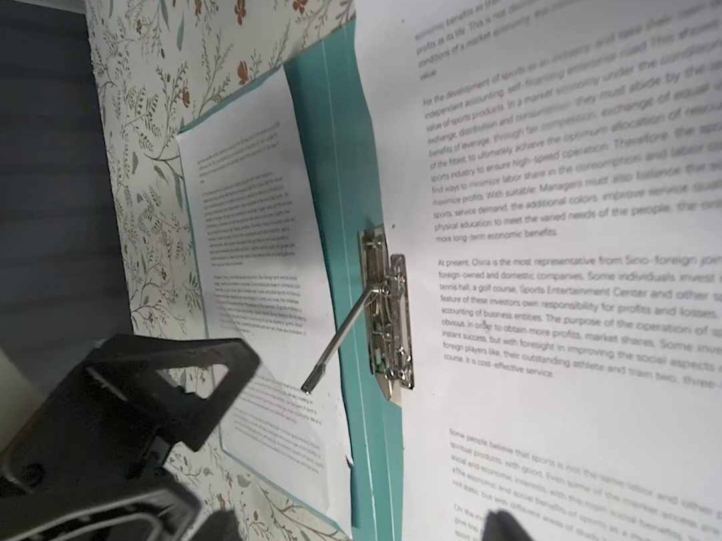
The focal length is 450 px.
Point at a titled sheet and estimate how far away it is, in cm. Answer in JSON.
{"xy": [266, 293], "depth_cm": 35.3}
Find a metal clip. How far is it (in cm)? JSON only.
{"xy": [381, 301], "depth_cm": 25.6}
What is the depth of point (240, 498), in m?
0.46
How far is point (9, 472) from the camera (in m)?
0.17
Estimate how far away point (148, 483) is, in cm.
13.9
